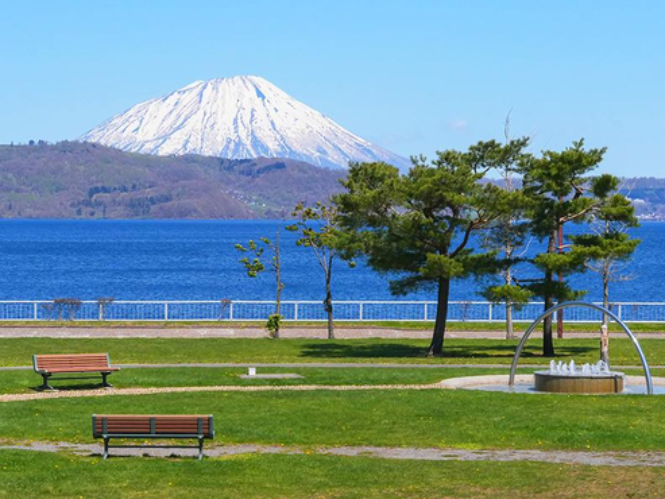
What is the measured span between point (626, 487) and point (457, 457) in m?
3.26

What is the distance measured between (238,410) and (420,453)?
17.2 feet

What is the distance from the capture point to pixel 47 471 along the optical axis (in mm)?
19232

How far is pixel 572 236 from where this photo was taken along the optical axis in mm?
40787

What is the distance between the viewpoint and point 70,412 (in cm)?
2516

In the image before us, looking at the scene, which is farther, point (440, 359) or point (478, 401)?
point (440, 359)

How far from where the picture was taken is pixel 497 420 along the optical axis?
2455 centimetres

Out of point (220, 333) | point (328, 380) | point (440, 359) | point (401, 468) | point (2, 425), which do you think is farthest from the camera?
point (220, 333)

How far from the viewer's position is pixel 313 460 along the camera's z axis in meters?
20.3

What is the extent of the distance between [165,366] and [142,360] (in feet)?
6.46

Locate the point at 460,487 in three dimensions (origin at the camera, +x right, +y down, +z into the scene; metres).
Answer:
(1.82, 3.38, 18.56)

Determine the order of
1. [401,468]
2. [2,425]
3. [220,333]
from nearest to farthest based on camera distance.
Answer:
[401,468] < [2,425] < [220,333]

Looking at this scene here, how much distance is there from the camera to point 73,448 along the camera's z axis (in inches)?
843

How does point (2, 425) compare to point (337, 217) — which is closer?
point (2, 425)

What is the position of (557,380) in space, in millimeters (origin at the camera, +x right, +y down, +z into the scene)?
(5042, 2944, 29258)

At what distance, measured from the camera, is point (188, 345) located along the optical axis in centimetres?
4035

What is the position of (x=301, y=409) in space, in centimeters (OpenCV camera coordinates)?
(-61, 316, 2581)

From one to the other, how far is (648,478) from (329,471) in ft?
15.4

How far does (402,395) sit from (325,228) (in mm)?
22654

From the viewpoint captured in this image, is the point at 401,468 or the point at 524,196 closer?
the point at 401,468

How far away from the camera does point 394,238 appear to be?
41.0 m

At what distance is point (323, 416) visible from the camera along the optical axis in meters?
25.0

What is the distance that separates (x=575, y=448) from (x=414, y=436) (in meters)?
2.79
